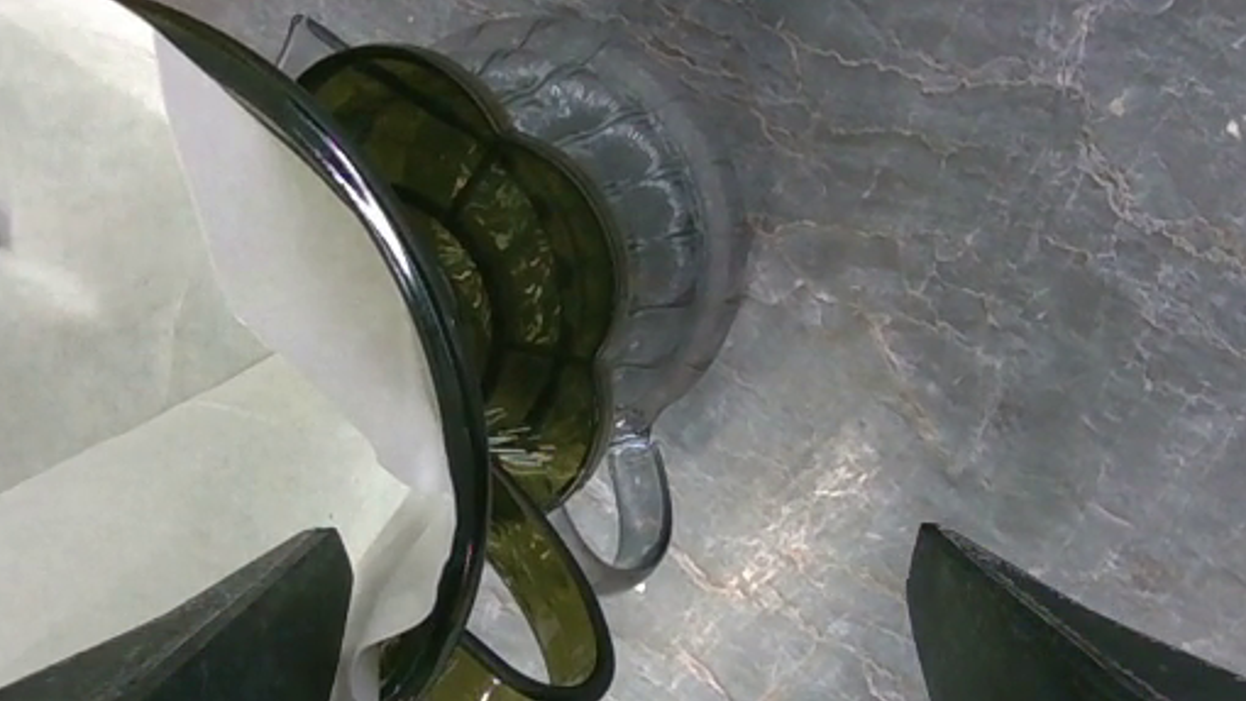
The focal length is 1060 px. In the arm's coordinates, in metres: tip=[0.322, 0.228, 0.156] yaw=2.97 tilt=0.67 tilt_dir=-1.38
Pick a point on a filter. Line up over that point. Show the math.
Filter: at (28, 431)
Where the gripper would land: (774, 356)
Error right in the picture ≈ -0.085 m
Error up in the picture ≈ 0.018 m, after correcting for the viewing angle (in raw pixels, the point is below the landing spot)
Picture right, in the arm's axes = (cos(yaw), sin(yaw)) = (cos(2.97), sin(2.97)) = (-0.985, 0.171)
Picture up, in the arm's axes = (-sin(yaw), cos(yaw)) = (-0.171, -0.985)
Move = error right × picture right + error up × picture up = -0.085 × (-0.985, 0.171) + 0.018 × (-0.171, -0.985) = (0.081, -0.032) m
Goal = tip + move = (0.322, 0.228) + (0.081, -0.032) = (0.403, 0.196) m
Length of the move = √(0.081² + (-0.032)²) = 0.087 m
Lined up before the move (within 0.02 m)? 0.087 ≥ 0.02, so no
